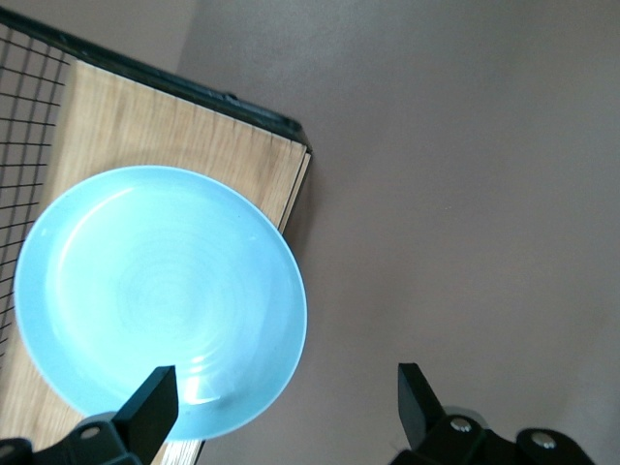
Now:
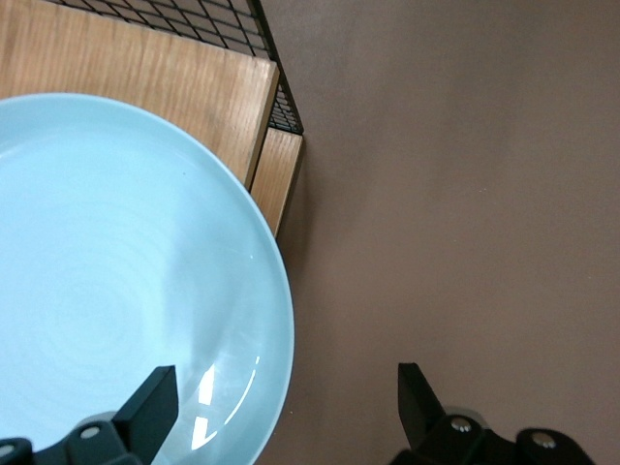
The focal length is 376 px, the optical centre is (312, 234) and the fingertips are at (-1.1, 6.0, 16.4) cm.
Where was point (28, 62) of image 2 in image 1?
[132, 128]
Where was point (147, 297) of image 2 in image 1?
[210, 296]
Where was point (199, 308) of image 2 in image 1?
[243, 302]
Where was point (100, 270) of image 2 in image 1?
[179, 277]
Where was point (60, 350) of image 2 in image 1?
[149, 326]
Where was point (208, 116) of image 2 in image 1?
[257, 178]
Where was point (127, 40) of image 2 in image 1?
[203, 120]
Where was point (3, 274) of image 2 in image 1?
[112, 274]
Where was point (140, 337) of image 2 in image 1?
[204, 321]
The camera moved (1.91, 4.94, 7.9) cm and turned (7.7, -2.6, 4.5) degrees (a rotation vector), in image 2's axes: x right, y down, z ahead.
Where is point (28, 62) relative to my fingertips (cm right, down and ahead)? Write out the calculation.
Same point in image 1: (132, 128)
Lens distortion: small
Corrected for the turn = (132, 128) rotated by (-7.7, 2.6, -4.5) degrees = (151, 195)
Disparity in y = 195 - 62 = 133 px
Pixels from centre = 195 - 234 = -39 px
Depth = (focal length * move down - pixels from centre * move ahead) / disparity = (376 * 4.94 - (-39) * 7.9) / 133 = (1857.44 - (-308.1)) / 133 = 2165.54 / 133 = 16.3 cm
Right of the camera = (x - centre x) * depth / focal length = (28 - 312) * 16.3 / 376 = -12.3 cm
Down from the camera = (y - centre y) * depth / focal length = (62 - 234) * 16.3 / 376 = -7.5 cm
Offset = (right, down, depth) - fingertips = (-12.3, -7.5, 16.3) - (-1.1, 6.0, 16.4) = (-11.2, -13.5, -0.1) cm
Between the fingers? no
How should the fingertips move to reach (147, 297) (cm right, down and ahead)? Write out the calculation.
Same point in image 1: (210, 296)
Lens distortion: small
Corrected for the turn = (210, 296) rotated by (-7.7, 2.6, -4.5) degrees = (232, 356)
Disparity in x = 232 - 147 = 85 px
Pixels from centre = 232 - 312 = -80 px
Depth = (focal length * move right - pixels from centre * move ahead) / disparity = (376 * 1.91 - (-80) * 7.9) / 85 = (718.16 - (-632)) / 85 = 1350.16 / 85 = 15.9 cm
Right of the camera = (x - centre x) * depth / focal length = (147 - 312) * 15.9 / 376 = -7.0 cm
Down from the camera = (y - centre y) * depth / focal length = (297 - 234) * 15.9 / 376 = 2.7 cm
Offset = (right, down, depth) - fingertips = (-7.0, 2.7, 15.9) - (-1.1, 6.0, 16.4) = (-5.9, -3.3, -0.5) cm
Between the fingers? no
